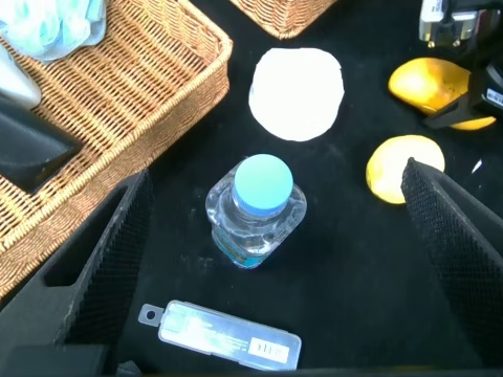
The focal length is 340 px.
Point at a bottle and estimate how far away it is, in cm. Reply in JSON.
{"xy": [255, 200], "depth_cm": 17.6}
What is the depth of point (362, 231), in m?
0.344
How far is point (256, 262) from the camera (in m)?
0.263
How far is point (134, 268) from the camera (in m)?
0.104
